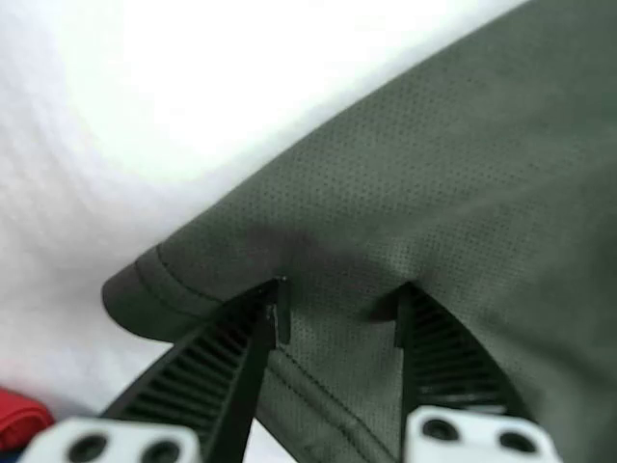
**Question:** what is distance of point (456,198) to the camera
[A] 7.6 inches [B] 4.5 inches
**Answer:** [B]

**Question:** what is distance between point (34,296) and point (121,135)
[A] 4.5 inches [B] 2.3 inches
**Answer:** [B]

**Question:** Give the depth of point (34,296) relative to the camera.
[A] 5.3 inches [B] 3.7 inches
**Answer:** [A]

**Question:** how far away is point (371,249) from the camera in this shot
[A] 4.7 inches [B] 9.1 inches
**Answer:** [A]

